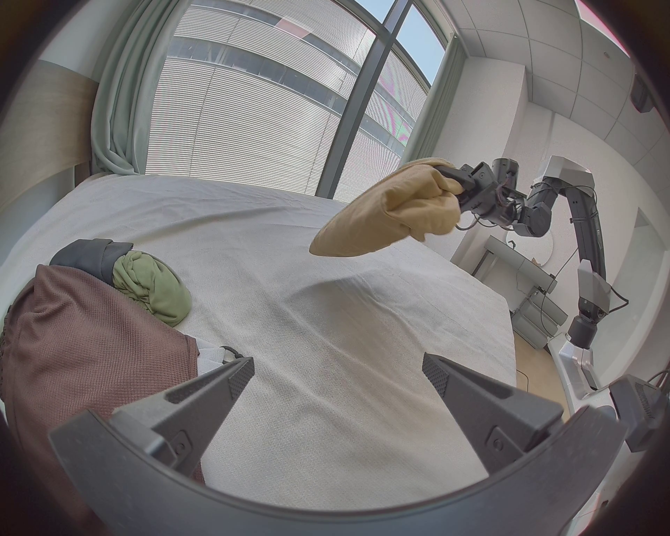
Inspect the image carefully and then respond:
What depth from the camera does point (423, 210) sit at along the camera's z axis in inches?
6.09

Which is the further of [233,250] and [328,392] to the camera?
[233,250]

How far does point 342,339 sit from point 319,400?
103mm

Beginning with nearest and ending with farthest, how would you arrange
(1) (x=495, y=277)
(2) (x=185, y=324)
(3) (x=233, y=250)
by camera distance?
1. (2) (x=185, y=324)
2. (3) (x=233, y=250)
3. (1) (x=495, y=277)

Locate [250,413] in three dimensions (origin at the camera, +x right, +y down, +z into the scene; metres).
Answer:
(-0.080, 0.140, 0.135)

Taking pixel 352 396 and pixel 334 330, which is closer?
pixel 352 396

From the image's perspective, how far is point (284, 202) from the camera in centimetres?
83.2

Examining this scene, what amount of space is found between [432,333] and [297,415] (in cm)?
31.2

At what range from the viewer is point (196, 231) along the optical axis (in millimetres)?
349

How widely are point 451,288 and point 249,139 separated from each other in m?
1.360

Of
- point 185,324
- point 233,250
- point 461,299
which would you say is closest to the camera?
point 185,324

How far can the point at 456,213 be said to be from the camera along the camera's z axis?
0.555 ft

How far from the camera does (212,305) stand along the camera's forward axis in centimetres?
22.3

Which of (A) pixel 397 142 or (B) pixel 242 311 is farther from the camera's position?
(A) pixel 397 142

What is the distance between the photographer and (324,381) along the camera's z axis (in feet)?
0.638

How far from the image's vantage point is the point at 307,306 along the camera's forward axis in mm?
296

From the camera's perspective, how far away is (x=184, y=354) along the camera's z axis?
13.8cm

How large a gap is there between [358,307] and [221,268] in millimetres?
264

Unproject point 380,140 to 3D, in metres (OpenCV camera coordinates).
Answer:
(0.436, -1.190, 1.444)

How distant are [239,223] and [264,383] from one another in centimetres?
42.4

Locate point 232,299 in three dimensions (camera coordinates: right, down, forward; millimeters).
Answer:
(-151, 47, 246)

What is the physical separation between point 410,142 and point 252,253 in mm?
1989

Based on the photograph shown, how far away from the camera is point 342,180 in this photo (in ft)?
4.881
